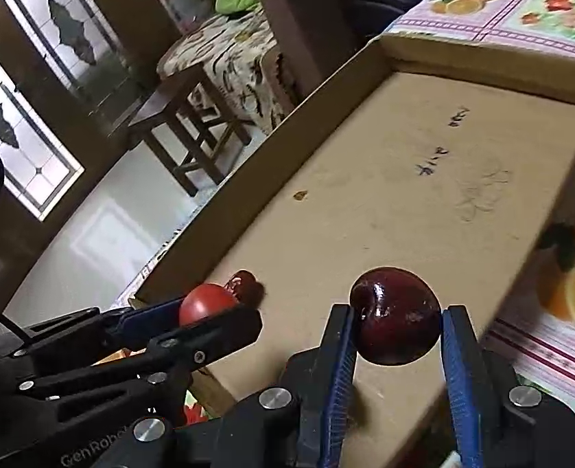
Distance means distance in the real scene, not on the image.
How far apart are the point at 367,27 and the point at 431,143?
121.2cm

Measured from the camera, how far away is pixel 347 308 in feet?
0.38

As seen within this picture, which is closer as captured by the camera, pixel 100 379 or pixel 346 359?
pixel 346 359

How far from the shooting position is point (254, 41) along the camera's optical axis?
68.97 inches

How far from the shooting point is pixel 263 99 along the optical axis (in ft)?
5.87

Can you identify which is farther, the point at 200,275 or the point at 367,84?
the point at 367,84

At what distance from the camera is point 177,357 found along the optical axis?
0.493ft

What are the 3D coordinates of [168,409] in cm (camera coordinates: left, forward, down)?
(4.1, 12.5, 5.6)

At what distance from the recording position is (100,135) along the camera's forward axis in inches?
112.30

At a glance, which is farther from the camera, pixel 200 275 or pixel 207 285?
pixel 200 275

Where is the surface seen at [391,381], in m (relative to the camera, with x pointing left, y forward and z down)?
(-0.049, 0.199, 0.074)

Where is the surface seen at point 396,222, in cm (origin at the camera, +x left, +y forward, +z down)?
(-6.7, 25.5, -0.7)

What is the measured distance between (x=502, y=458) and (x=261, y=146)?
28.5 cm

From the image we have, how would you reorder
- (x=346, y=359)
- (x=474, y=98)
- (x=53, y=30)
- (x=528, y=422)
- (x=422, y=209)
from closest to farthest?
(x=528, y=422)
(x=346, y=359)
(x=422, y=209)
(x=474, y=98)
(x=53, y=30)

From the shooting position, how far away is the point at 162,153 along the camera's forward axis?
1.85 m

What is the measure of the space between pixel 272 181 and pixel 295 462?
0.27 meters

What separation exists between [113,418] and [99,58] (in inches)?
122.82

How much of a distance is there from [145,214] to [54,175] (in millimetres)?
1116

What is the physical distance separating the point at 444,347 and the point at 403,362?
0.01m

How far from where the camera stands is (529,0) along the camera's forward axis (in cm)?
33.2

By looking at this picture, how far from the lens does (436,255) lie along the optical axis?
0.745 feet

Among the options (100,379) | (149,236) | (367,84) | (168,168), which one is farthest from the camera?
(149,236)

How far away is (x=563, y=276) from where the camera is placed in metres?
0.18
